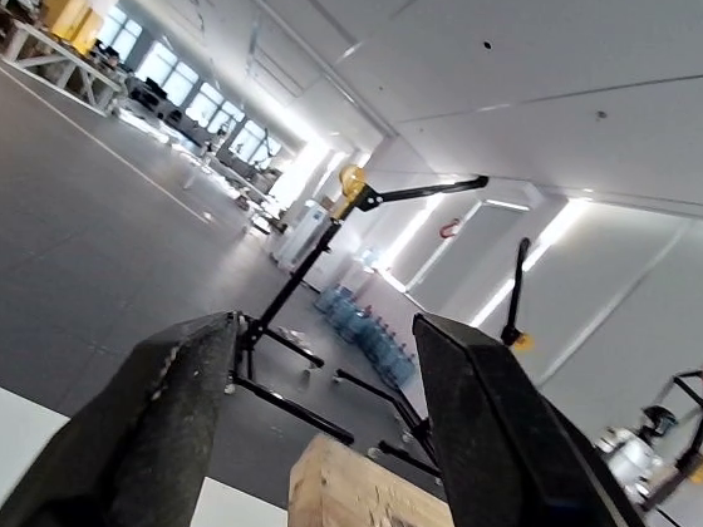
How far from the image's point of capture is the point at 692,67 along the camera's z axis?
1666mm

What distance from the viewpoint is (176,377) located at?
66 mm

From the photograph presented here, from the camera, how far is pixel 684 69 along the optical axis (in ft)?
5.569

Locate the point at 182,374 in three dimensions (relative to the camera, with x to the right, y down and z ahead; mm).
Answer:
(-31, 21, 68)

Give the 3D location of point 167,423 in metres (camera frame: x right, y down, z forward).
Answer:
(-0.031, 0.027, 0.062)

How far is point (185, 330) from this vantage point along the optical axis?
7.5 cm

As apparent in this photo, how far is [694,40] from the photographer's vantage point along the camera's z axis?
157.0 centimetres

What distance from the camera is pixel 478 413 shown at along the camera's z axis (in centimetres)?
6.4

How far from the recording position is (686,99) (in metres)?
1.802

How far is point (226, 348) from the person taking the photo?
92mm

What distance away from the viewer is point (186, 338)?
0.237 feet

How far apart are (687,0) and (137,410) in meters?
2.127

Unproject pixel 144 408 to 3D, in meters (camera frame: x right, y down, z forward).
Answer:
(-0.032, 0.023, 0.056)
